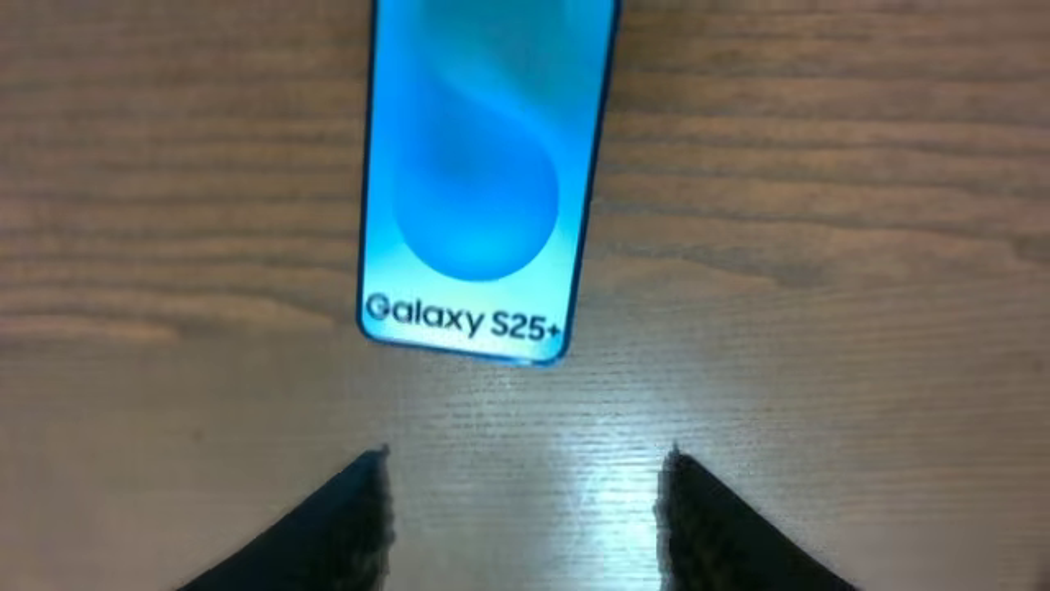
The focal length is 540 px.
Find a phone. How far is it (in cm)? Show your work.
Location: (489, 66)
Endpoints: (364, 170), (592, 183)
Size in the image = √((592 − 364)² + (183 − 170)²) = 228 px
Actual size ≈ 7.4 cm
Distance from the camera = focal length × actual size / size in the image = 540 × 7.4 / 228 = 17.5 cm
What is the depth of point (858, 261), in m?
0.18
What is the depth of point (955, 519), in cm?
20.8
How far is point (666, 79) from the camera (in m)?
0.17
